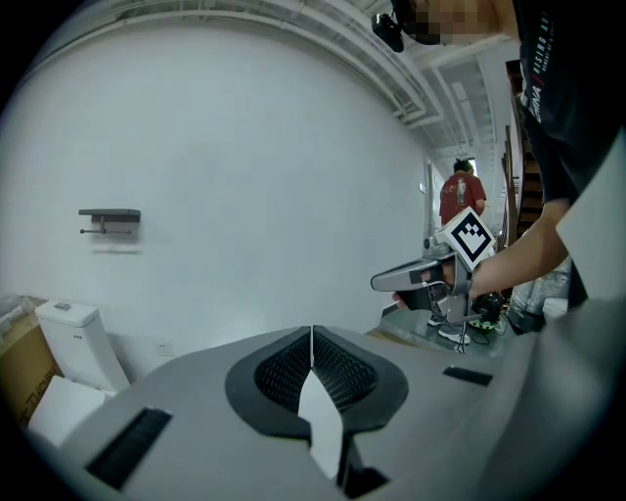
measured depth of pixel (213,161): 0.531 meters
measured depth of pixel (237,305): 0.650 meters
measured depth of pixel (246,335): 0.679 meters
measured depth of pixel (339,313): 0.999 meters
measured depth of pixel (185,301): 0.526 meters
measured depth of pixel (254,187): 0.642 meters
